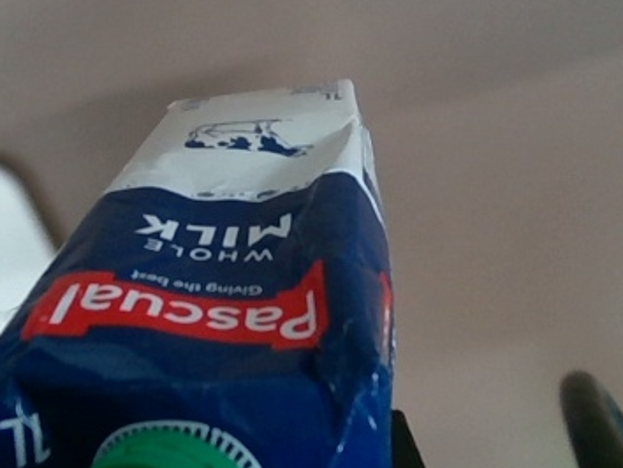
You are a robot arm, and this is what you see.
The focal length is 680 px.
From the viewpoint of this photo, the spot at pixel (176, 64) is 40.5 cm away.
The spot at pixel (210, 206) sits 15.3 cm from the camera.
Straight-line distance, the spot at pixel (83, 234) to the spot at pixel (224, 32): 28.7 cm.
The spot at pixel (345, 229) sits 13.6 cm from the camera.
